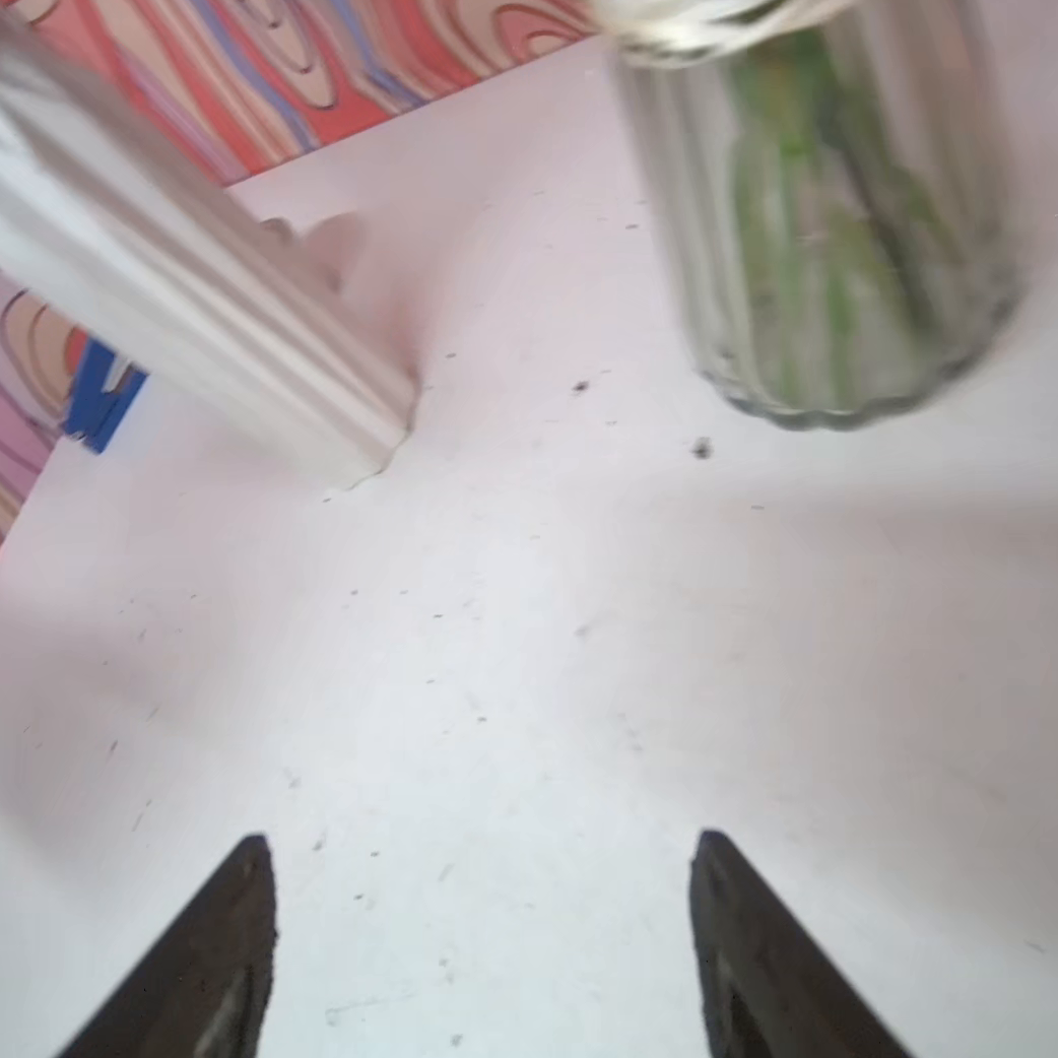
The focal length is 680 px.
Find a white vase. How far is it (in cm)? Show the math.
Position in the image: (63, 188)
Endpoints: (68, 316), (190, 160)
Apparent size = √((190 - 68)² + (316 - 160)²) = 198 px
Actual size ≈ 7.6 cm
Distance from the camera = focal length × actual size / apparent size = 680 × 7.6 / 198 = 26.1 cm
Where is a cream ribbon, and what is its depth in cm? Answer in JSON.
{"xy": [699, 18], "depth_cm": 14.3}
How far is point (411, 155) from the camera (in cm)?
51.5
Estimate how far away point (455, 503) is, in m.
0.328
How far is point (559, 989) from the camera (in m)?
0.211
